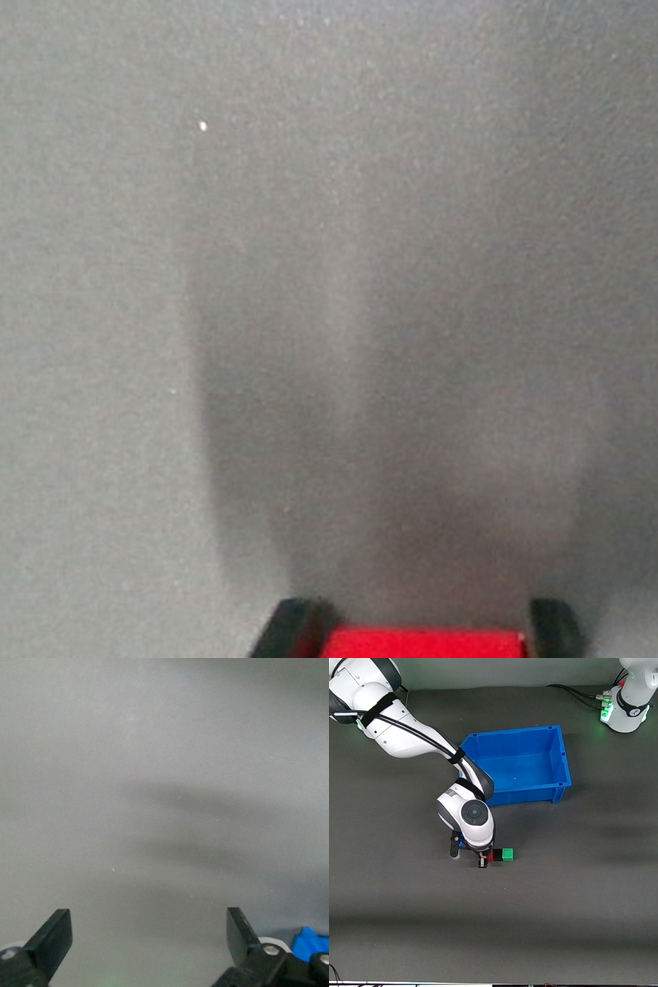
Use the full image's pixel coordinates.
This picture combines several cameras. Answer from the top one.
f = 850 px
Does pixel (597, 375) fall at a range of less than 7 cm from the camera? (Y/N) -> N.
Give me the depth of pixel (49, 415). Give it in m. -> 0.170 m.
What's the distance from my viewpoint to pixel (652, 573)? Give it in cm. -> 14.5 cm.
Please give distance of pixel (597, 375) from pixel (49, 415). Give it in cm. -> 10.3 cm.
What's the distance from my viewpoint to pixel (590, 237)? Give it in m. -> 0.143 m.
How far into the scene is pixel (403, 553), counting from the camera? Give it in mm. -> 156 mm.
